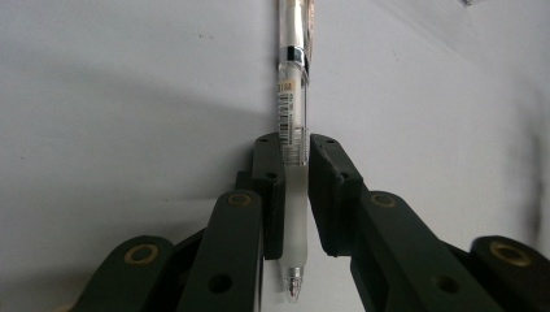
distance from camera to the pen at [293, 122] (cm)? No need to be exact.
approximately 10cm
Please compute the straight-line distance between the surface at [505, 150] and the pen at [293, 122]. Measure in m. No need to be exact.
approximately 0.28m
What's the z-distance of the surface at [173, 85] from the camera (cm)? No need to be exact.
approximately 9cm
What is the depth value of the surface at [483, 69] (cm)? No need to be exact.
approximately 23cm
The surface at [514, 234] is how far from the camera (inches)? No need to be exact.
approximately 12in
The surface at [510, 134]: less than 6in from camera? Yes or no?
no
